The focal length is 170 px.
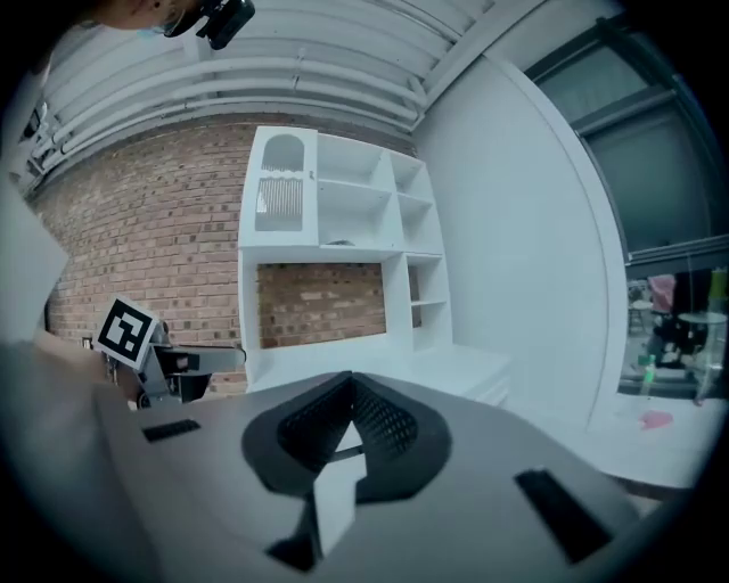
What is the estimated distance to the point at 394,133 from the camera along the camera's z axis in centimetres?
127.9

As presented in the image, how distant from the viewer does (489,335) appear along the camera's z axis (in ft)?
2.88

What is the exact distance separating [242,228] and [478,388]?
38.17 inches

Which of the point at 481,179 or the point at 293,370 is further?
the point at 481,179

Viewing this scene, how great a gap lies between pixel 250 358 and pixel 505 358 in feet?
3.32

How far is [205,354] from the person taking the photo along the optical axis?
0.16 m

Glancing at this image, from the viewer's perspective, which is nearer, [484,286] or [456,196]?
[484,286]

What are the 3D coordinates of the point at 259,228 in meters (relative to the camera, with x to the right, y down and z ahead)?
(-0.379, -0.234, 0.580)

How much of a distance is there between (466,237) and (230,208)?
1.45 m

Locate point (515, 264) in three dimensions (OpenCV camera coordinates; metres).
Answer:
(0.843, -0.136, 0.735)

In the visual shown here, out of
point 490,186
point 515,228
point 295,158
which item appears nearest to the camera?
point 295,158

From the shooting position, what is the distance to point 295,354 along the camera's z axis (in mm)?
778

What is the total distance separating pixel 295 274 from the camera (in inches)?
35.25

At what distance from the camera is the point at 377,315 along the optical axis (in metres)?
1.05

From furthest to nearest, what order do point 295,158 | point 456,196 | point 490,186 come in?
point 456,196, point 490,186, point 295,158

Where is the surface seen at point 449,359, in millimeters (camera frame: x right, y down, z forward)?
(391, 301, 666)

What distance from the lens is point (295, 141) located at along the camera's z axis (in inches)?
25.15

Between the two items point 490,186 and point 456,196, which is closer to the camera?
point 490,186

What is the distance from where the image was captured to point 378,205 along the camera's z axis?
917 millimetres

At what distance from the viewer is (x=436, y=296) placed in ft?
3.08

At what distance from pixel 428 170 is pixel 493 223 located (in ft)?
2.51

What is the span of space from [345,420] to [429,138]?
1872 millimetres

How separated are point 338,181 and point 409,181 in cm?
60.6
